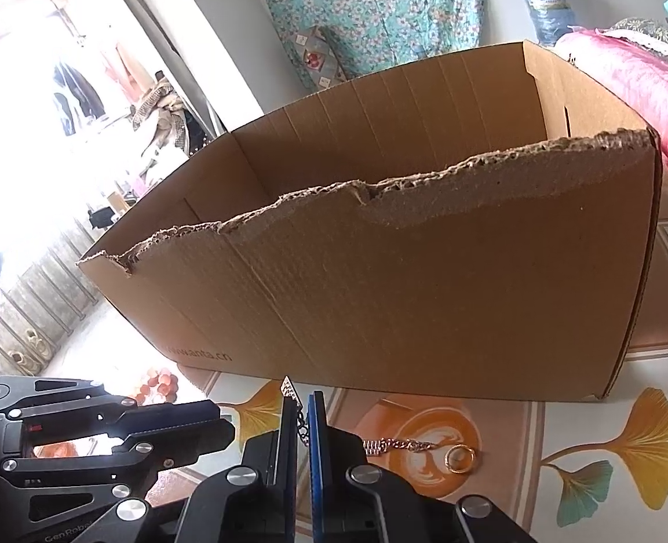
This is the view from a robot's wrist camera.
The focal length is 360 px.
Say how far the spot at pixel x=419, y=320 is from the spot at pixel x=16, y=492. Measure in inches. The distance of the spot at pixel x=419, y=320 from the spot at pixel x=16, y=492 is about 6.2 inches.
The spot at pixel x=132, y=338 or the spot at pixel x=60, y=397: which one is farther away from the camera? Given the spot at pixel x=132, y=338 and the spot at pixel x=60, y=397, the farther one from the lens is the spot at pixel x=132, y=338.
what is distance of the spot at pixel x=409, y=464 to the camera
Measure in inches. The picture puts the spot at pixel x=409, y=464 at a depth of 5.2 inches.
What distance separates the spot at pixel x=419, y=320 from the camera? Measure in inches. Looking through the camera, the spot at pixel x=419, y=320 is about 4.8 inches away.
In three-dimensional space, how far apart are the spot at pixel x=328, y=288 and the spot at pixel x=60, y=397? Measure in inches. Going straight from the spot at pixel x=328, y=288 to the spot at pixel x=60, y=397 covers 5.9 inches.
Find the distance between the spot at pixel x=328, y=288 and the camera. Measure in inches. From the lens, the spot at pixel x=328, y=288 is about 4.9 inches away.
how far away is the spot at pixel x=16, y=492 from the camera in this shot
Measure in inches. The spot at pixel x=16, y=492 appears at a camera distance of 2.6 inches.
